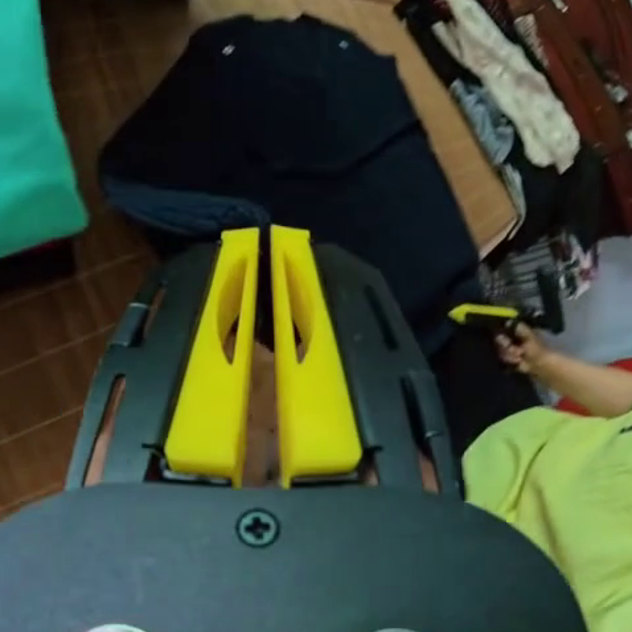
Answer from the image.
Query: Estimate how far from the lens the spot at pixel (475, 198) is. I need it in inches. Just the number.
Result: 40.0
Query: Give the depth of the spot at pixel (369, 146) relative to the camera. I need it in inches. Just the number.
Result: 29.9
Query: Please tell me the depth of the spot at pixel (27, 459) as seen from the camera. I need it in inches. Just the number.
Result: 14.9
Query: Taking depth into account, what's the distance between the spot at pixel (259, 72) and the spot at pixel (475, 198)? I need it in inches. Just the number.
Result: 28.2
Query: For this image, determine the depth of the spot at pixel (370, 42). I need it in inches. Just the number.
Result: 34.4
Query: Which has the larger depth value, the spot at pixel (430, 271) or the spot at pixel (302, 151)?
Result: spot at pixel (430, 271)
